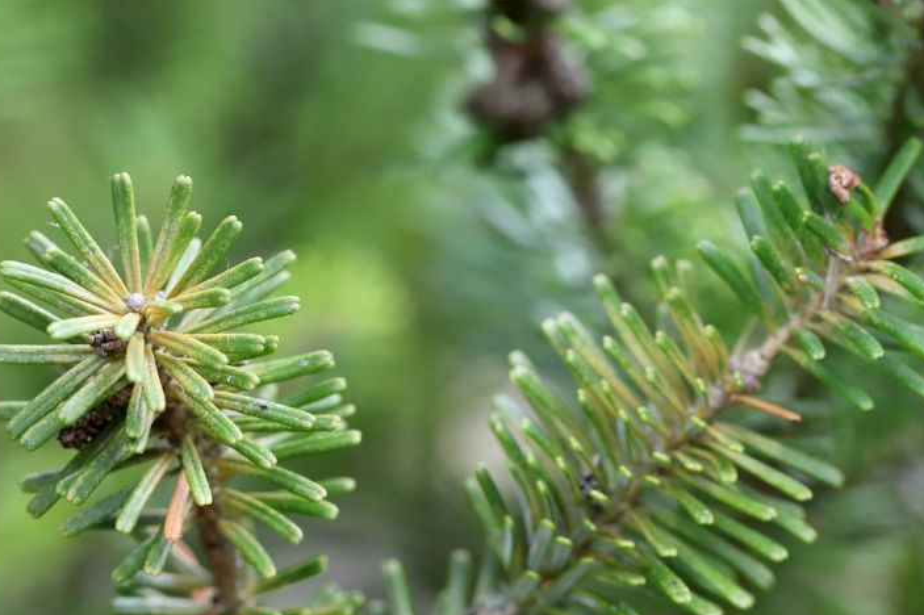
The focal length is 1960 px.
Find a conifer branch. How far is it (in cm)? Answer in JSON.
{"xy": [618, 510], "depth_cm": 22.8}
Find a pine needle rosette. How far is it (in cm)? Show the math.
Position in the image: (166, 381)
Edge pixels: (53, 201), (289, 542)
Span in the image = √((289 − 53)² + (542 − 201)²) = 415 px
Real span ≈ 4.5 cm
Depth = focal length × real span ÷ span in the image = 1960 × 4.5 ÷ 415 = 21.3 cm
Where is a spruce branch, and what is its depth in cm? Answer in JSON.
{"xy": [686, 431], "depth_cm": 22.7}
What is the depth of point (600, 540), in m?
0.229
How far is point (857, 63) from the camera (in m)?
0.253
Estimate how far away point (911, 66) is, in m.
0.248
